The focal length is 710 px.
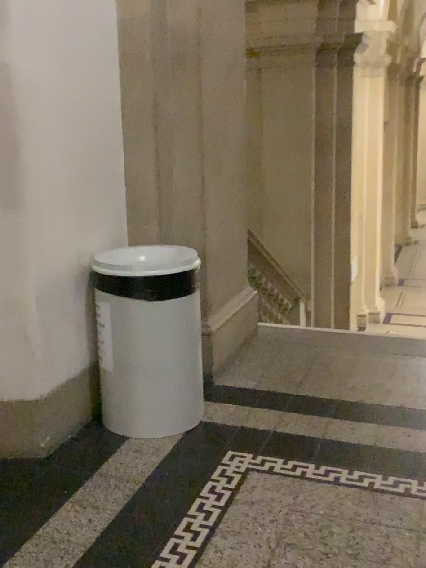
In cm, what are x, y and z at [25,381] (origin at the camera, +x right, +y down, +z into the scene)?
(-73, 38, 276)

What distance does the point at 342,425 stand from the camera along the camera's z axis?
304cm

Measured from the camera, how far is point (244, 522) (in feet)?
7.67

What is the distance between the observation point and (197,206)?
3.44 m

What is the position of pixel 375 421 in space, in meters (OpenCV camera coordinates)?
(0.68, 0.57, 3.07)

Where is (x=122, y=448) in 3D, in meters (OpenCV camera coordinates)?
(-0.36, 0.65, 2.87)

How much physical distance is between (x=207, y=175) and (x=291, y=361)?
108 centimetres

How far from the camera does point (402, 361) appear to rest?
148 inches

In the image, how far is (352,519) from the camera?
7.73ft

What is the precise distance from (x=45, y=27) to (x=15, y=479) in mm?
1676

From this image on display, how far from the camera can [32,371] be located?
2.75m

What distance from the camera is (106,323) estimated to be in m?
2.95

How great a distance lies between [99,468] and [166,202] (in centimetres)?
127

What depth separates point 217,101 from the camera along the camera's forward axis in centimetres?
352

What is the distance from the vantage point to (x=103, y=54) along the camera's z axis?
3.05 meters

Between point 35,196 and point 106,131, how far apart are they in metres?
0.64

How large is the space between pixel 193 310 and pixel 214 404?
0.52 metres
